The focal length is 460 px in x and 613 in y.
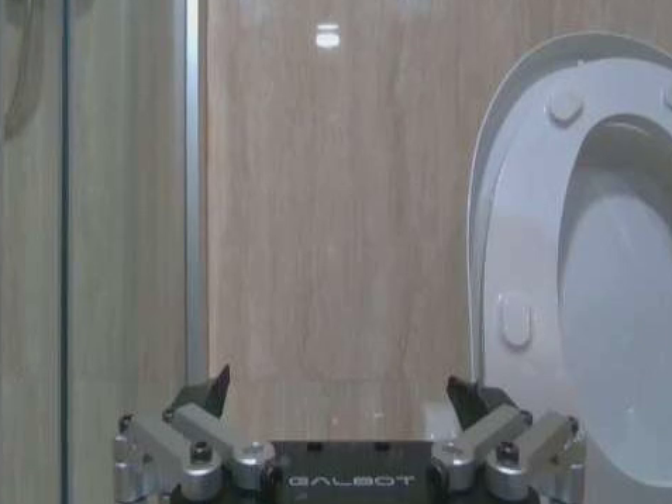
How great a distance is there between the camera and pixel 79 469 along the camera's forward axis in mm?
431

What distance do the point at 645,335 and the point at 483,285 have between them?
22.9 cm

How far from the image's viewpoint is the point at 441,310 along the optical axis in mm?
768

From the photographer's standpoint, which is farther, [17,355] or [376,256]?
[376,256]

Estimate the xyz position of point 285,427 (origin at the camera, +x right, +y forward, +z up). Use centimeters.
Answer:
(-8.7, 74.1, -21.4)

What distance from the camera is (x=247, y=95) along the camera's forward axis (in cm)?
79.4

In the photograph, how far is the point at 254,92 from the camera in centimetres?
79.5

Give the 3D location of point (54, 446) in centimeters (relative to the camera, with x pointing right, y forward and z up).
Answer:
(-24.5, 38.4, -12.7)

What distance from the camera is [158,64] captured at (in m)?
0.665

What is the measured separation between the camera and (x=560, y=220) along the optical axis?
1.635 feet

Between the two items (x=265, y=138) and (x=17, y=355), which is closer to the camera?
(x=17, y=355)

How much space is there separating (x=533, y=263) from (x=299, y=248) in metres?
0.396

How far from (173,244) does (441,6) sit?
0.556m

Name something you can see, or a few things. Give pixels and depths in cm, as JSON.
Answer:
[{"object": "raised lid", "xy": [651, 310], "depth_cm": 54.5}]

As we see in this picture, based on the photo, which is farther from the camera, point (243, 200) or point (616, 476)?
point (243, 200)

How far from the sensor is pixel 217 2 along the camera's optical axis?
809 millimetres

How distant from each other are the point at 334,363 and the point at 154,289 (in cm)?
29.6

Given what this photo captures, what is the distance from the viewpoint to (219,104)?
0.791 m
